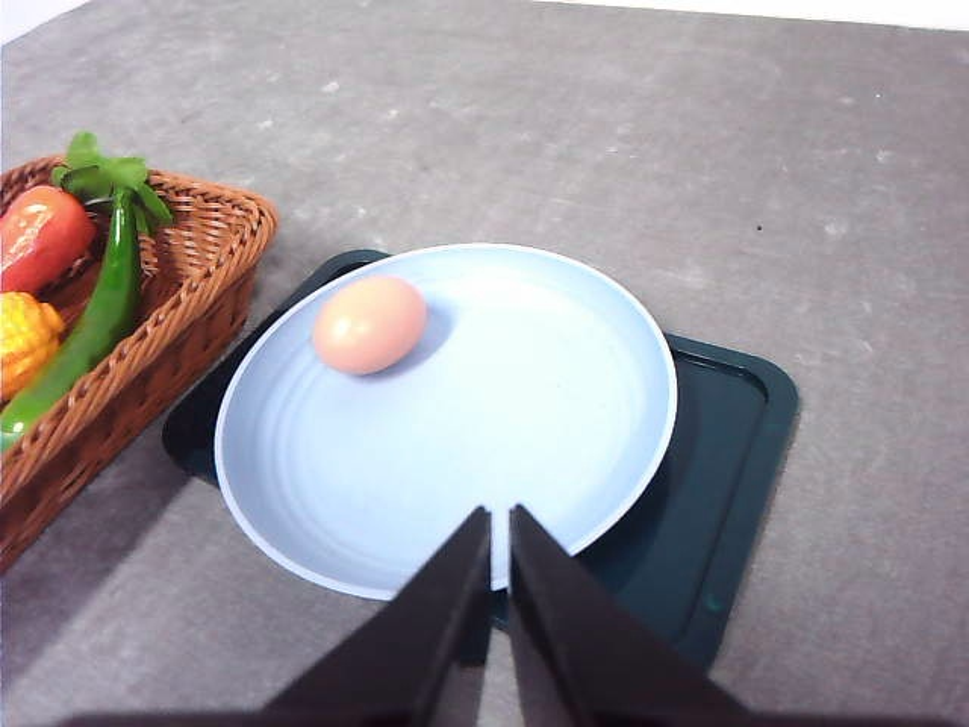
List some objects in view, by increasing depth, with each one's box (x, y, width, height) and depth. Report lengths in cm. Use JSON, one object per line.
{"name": "black tray", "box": [164, 250, 634, 418], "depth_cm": 26.2}
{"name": "orange egg", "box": [312, 276, 115, 98], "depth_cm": 31.0}
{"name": "white plate", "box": [215, 244, 462, 356], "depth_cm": 32.4}
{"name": "yellow corn", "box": [0, 292, 65, 109], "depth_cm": 32.7}
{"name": "green chili pepper", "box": [0, 188, 141, 263], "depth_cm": 34.7}
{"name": "red tomato", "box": [0, 185, 95, 109], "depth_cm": 36.4}
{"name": "brown wicker basket", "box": [0, 158, 277, 415], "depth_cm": 38.3}

